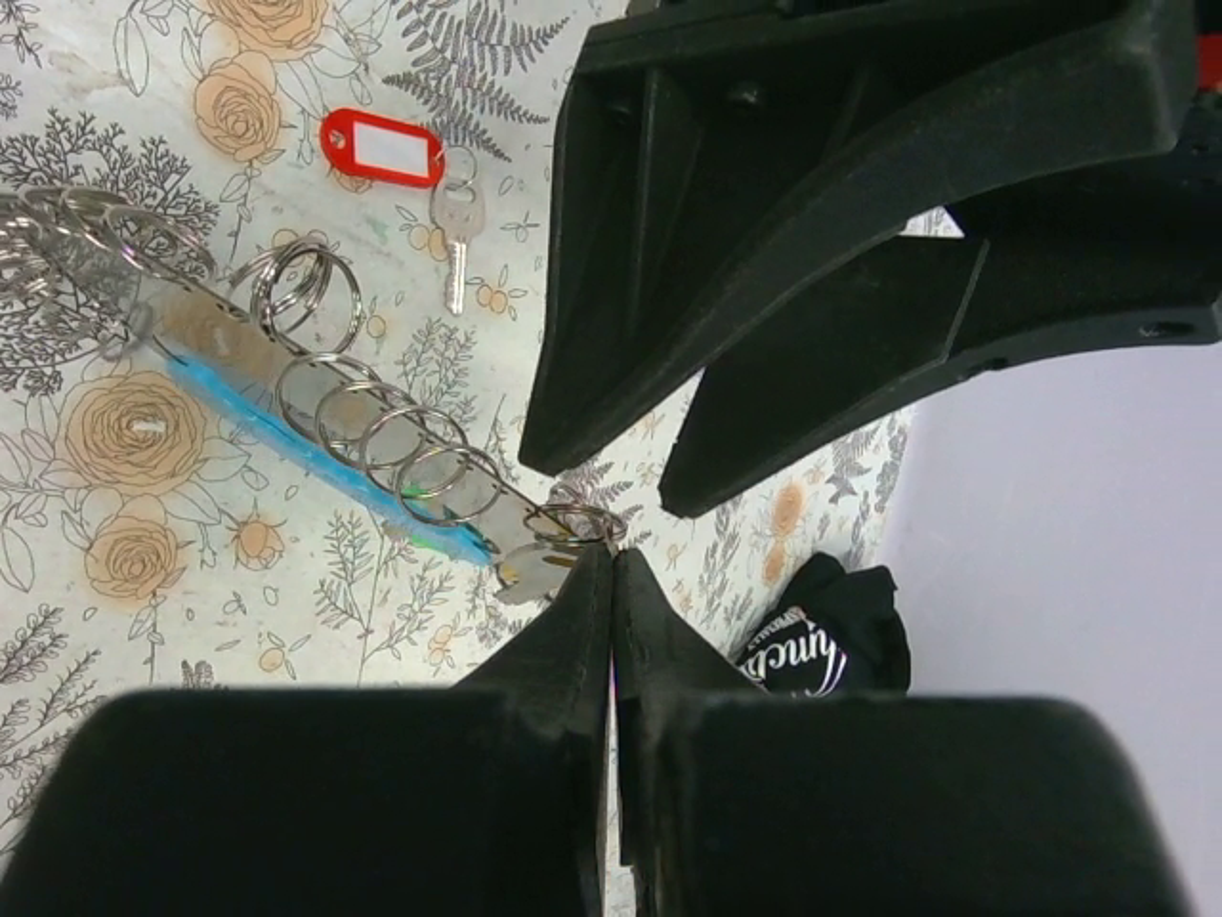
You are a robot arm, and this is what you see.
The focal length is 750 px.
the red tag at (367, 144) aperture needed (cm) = 2.2
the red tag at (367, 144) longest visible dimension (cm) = 4.5
